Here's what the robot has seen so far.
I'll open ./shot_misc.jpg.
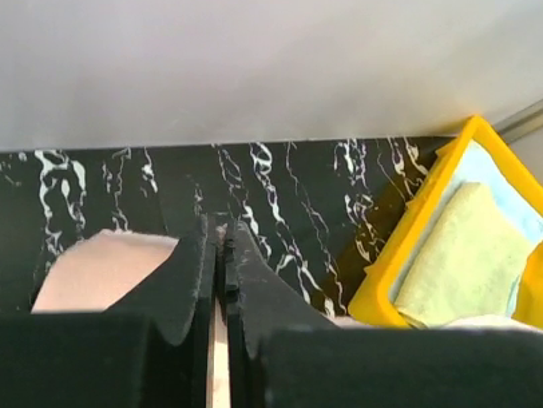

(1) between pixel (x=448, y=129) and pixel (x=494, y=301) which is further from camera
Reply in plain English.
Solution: Pixel (x=448, y=129), by depth.
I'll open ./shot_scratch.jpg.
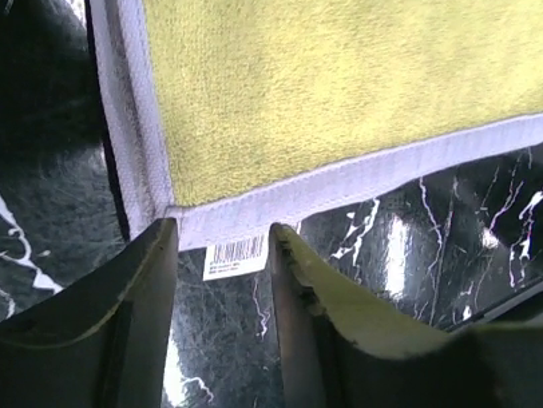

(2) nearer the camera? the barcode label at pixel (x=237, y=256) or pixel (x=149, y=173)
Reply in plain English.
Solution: It's pixel (x=149, y=173).
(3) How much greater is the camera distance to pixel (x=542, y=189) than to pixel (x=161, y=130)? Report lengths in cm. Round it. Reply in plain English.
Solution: by 16 cm
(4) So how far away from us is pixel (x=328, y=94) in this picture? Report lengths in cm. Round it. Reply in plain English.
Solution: Pixel (x=328, y=94) sits about 19 cm away.
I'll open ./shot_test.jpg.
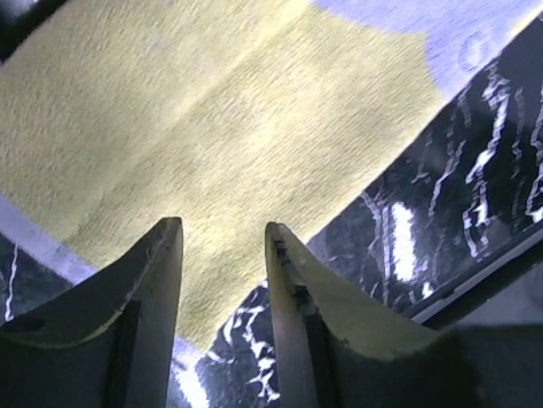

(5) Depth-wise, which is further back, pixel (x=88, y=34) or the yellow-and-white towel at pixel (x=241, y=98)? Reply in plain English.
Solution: Looks like the yellow-and-white towel at pixel (x=241, y=98).
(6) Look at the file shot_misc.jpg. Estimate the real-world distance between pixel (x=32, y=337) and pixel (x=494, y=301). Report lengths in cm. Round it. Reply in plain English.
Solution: It comes to 65 cm.
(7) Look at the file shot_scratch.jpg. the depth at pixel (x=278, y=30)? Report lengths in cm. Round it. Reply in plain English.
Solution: Close to 17 cm.
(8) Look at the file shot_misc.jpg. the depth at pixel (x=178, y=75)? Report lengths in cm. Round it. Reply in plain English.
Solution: About 38 cm from the camera.
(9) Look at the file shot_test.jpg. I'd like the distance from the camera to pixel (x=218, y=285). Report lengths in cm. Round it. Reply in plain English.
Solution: 20 cm.
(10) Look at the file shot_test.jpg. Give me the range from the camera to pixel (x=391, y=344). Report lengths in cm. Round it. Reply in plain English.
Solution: Looks like 7 cm.
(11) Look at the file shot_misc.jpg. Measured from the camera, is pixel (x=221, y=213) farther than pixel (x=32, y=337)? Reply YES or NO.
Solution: YES
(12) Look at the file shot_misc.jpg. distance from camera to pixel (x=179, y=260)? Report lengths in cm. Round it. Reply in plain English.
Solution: About 11 cm.
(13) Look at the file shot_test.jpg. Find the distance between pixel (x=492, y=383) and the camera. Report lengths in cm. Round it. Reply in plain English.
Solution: The depth is 4 cm.
